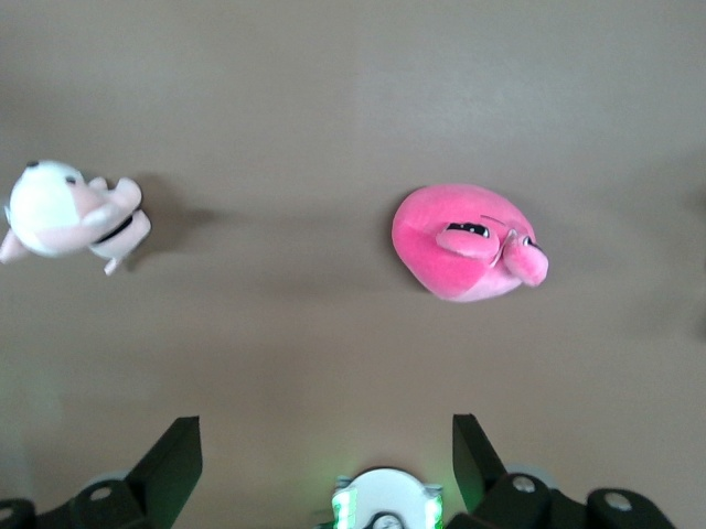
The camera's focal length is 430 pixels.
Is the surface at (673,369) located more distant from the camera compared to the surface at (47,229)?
Yes.
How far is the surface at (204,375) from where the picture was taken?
29 inches.
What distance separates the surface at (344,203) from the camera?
25 inches.
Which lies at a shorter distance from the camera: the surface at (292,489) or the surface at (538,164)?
The surface at (538,164).
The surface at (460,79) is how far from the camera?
23 inches.
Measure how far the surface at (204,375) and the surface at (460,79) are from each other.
24 inches.
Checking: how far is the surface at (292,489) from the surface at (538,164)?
27 inches.
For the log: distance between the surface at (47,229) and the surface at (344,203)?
15 inches.
